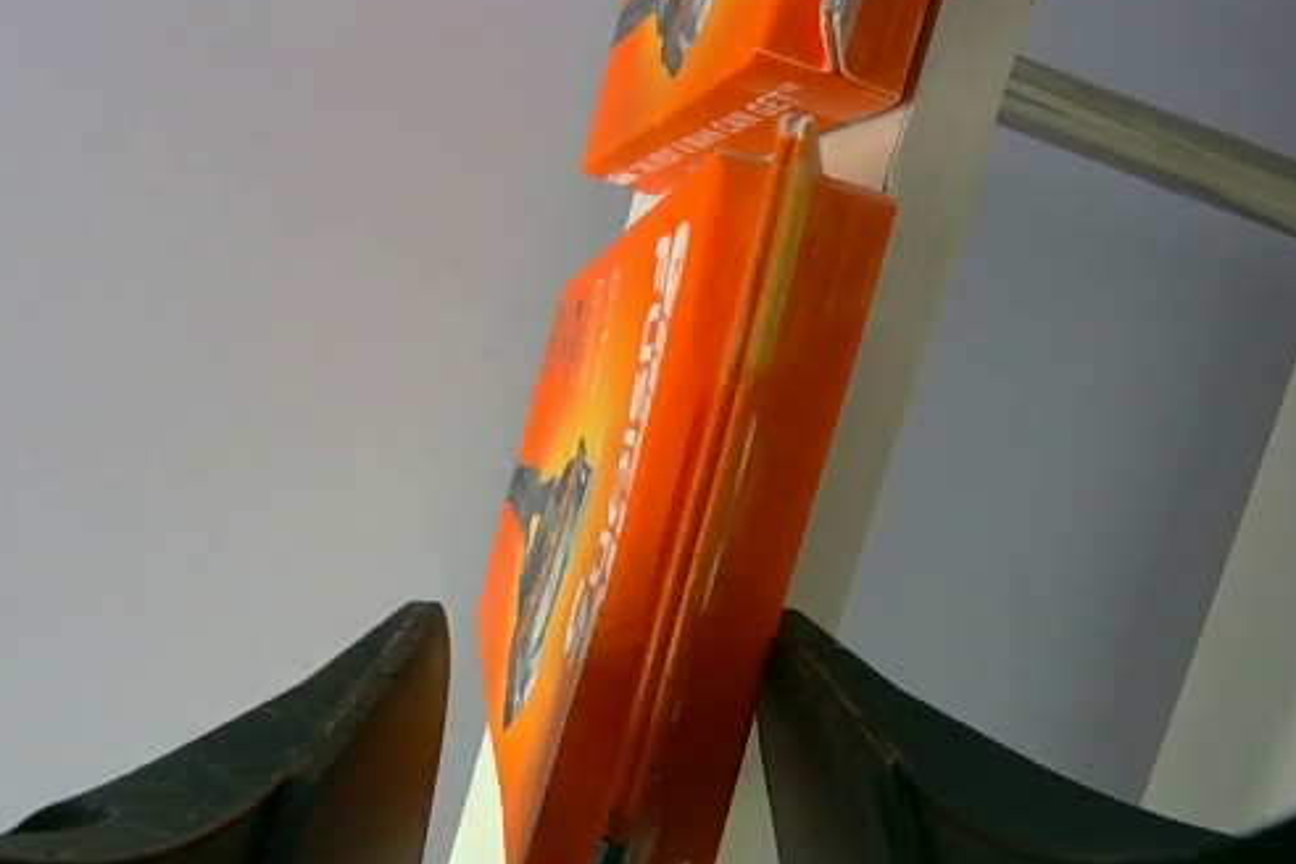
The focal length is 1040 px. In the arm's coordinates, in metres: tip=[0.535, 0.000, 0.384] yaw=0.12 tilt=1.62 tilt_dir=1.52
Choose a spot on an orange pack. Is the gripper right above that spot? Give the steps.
Orange pack: pixel (699, 356)
Going straight down, the gripper lands at: (583, 616)
Error right in the image ≈ 0.047 m
Error up in the image ≈ -0.001 m
Image right, in the arm's axes = (cos(yaw), sin(yaw)) = (cos(0.12), sin(0.12)) = (0.993, 0.120)
Image up, in the arm's axes = (-sin(yaw), cos(yaw)) = (-0.120, 0.993)
Move = error right × image right + error up × image up = 0.047 × (0.993, 0.120) + (-0.001) × (-0.120, 0.993) = (0.047, 0.005) m
Target = tip + move = (0.535, 0.000) + (0.047, 0.005) = (0.582, 0.005) m
Distance to move = √(0.047² + 0.005²) = 0.047 m
Lined up (within 0.02 m)? 0.047 ≥ 0.02, so no
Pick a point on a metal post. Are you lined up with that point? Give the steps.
Metal post: pixel (1049, 106)
Going straight down, the gripper lands at: (583, 616)
Error right in the image ≈ 0.034 m
Error up in the image ≈ 0.244 m
Image right, in the arm's axes = (cos(yaw), sin(yaw)) = (cos(0.12), sin(0.12)) = (0.993, 0.120)
Image up, in the arm's axes = (-sin(yaw), cos(yaw)) = (-0.120, 0.993)
Move = error right × image right + error up × image up = 0.034 × (0.993, 0.120) + 0.244 × (-0.120, 0.993) = (0.004, 0.246) m
Target = tip + move = (0.535, 0.000) + (0.004, 0.246) = (0.539, 0.246) m
Distance to move = √(0.004² + 0.246²) = 0.246 m
Lined up (within 0.02 m)? 0.246 ≥ 0.02, so no
